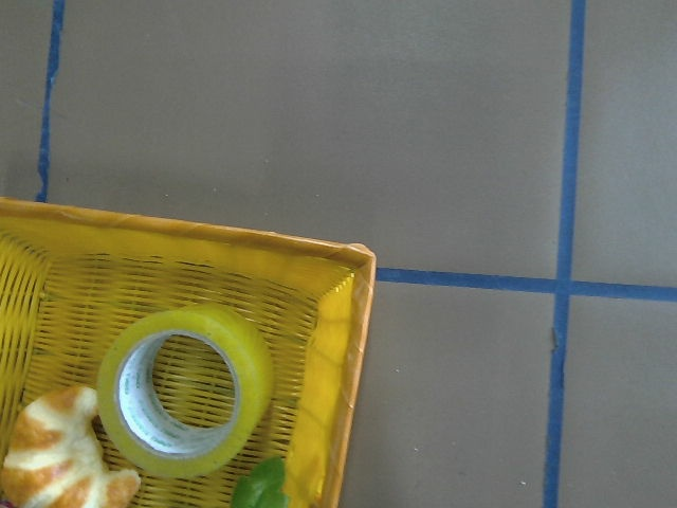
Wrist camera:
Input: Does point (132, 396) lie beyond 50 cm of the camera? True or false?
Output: false
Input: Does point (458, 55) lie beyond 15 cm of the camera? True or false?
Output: true
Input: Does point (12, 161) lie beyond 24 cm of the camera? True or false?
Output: true
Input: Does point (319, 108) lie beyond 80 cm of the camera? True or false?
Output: false
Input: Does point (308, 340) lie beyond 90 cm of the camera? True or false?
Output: false
